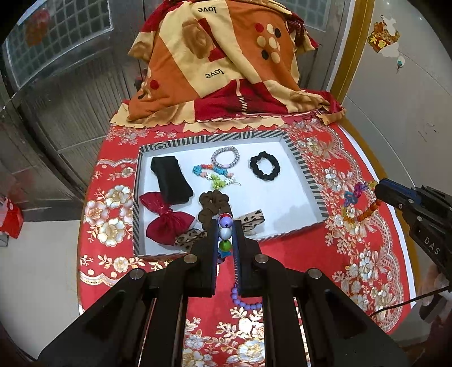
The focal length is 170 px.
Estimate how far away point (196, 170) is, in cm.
33.9
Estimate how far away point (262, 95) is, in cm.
47.3
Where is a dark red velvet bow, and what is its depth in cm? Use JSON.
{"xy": [170, 224], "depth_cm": 25.9}
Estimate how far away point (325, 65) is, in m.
0.58
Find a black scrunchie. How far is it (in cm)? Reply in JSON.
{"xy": [253, 162], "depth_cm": 35.2}
